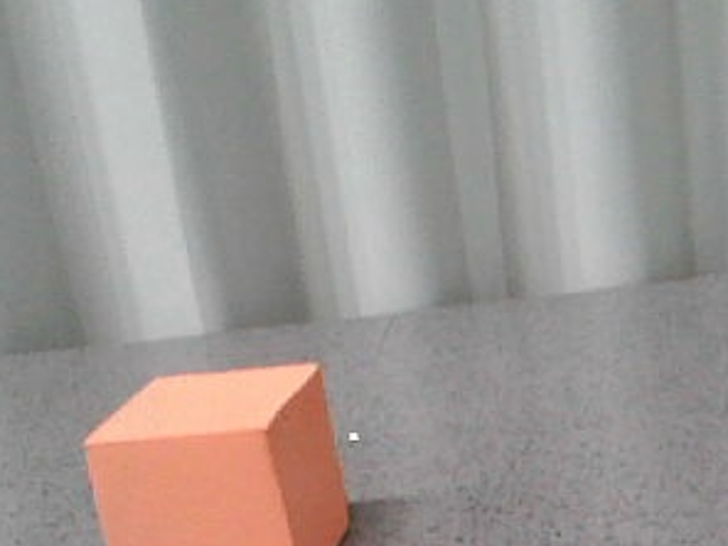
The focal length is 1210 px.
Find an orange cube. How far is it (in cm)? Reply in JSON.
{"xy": [215, 470], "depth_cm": 37.3}
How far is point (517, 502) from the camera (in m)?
0.437
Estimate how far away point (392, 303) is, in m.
0.721
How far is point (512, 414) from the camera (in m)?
0.526
